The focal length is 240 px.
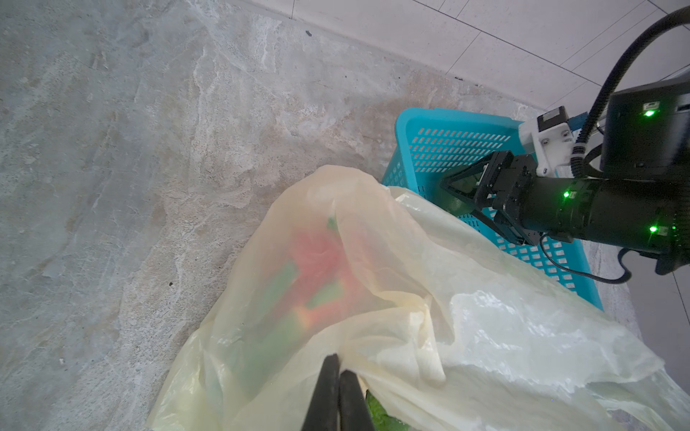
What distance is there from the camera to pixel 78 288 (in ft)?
0.729

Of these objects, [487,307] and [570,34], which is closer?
[487,307]

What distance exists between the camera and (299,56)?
362 millimetres

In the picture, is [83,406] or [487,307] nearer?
[487,307]

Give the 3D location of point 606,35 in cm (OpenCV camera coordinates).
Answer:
(47.5, -31.1, 42.4)

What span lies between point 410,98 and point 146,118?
386 millimetres

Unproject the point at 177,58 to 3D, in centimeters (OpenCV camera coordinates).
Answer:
(-20.0, -19.4, 30.0)

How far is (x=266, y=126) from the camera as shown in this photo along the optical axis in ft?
1.044

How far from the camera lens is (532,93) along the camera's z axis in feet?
1.761

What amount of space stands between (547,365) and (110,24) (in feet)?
1.671

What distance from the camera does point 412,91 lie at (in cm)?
42.5

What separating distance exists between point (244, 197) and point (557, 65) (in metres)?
0.640

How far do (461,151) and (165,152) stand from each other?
39.7cm

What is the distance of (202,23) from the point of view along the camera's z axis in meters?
0.322

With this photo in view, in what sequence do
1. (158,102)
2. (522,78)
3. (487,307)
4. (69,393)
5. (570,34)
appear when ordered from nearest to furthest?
(487,307), (69,393), (158,102), (570,34), (522,78)

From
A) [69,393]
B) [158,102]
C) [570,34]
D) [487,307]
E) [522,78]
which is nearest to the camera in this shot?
[487,307]

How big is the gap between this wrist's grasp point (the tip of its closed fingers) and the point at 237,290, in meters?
0.169

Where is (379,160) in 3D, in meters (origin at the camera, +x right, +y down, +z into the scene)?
(0.064, -0.089, 0.367)

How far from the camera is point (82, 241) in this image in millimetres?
231

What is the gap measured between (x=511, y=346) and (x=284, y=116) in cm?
32.8

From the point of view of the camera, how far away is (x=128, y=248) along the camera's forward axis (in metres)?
0.241

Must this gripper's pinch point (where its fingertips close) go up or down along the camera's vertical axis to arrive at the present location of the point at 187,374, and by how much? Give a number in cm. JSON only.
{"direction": "down", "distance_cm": 8.1}

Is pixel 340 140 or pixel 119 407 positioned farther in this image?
pixel 340 140

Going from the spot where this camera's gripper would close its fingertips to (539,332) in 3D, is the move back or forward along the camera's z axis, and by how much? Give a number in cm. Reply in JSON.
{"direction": "forward", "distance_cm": 3.6}

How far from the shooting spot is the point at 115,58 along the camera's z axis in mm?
278

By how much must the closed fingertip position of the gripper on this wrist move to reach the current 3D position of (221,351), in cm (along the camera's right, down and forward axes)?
(-10.7, 6.0, 12.7)
